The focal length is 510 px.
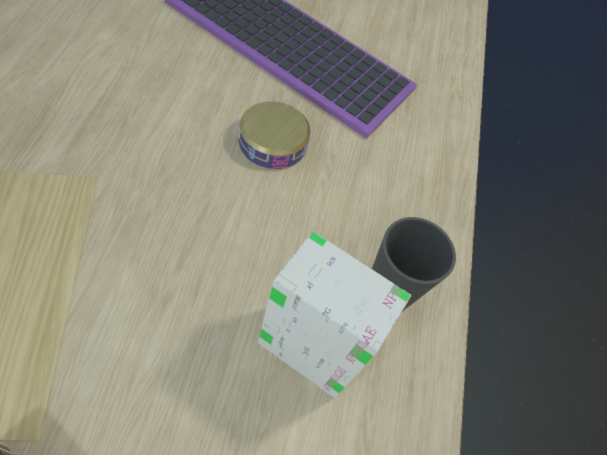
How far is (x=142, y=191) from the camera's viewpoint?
57.3 cm

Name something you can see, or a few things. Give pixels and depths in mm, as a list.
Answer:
- cup [415,256]: 517 mm
- keyboard [299,53]: 707 mm
- box [329,314]: 372 mm
- can [273,135]: 599 mm

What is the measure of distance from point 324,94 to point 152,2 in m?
0.29

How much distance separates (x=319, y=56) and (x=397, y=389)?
17.99 inches

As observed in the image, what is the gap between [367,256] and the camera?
1.889 ft

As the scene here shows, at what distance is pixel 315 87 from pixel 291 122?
92 millimetres

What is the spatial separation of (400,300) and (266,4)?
543 millimetres

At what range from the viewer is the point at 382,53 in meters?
0.76

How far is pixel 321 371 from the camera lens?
0.46 metres

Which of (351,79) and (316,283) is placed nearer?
(316,283)

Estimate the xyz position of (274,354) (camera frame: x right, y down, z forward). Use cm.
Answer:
(-2.8, 12.4, 49.9)

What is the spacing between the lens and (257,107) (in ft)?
2.03

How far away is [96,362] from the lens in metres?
0.47

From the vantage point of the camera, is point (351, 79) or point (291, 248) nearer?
point (291, 248)

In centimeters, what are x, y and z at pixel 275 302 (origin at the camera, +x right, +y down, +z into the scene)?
(-2.2, 6.0, 40.8)

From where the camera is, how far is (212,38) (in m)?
0.72

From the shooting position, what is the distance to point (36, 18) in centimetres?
68.4

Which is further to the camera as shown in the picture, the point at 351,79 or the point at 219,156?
the point at 351,79
